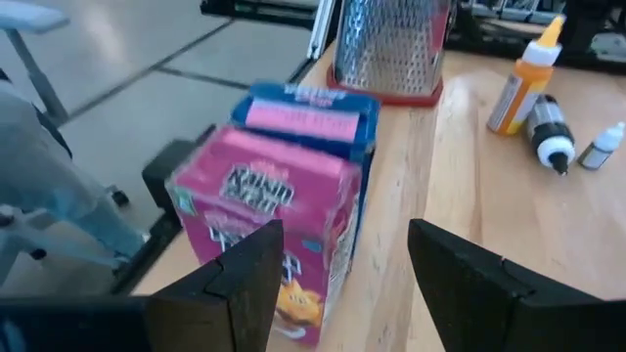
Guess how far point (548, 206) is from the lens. about 11.0 inches
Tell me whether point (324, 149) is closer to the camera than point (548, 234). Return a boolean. true
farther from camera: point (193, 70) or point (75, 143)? point (193, 70)
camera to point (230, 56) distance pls about 93.3 inches
